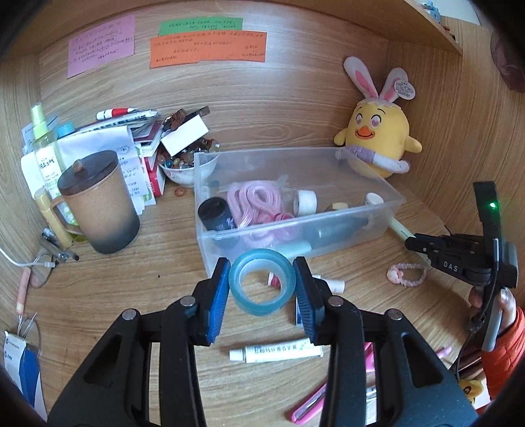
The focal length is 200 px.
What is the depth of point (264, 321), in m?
0.18
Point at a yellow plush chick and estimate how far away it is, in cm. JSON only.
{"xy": [376, 134], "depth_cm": 32.7}
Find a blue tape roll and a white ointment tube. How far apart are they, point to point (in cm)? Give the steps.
Blue tape roll: at (256, 260), depth ≈ 11.7 cm
White ointment tube: at (298, 349), depth ≈ 14.5 cm
Offset in the image plane ≈ 9.7 cm
Depth offset = 14.5 − 11.7 = 2.8 cm
Distance = √(offset in the image plane² + depth offset²) = √(9.7² + 2.8²) = 10.1 cm
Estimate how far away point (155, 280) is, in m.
0.20
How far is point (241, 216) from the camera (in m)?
0.25
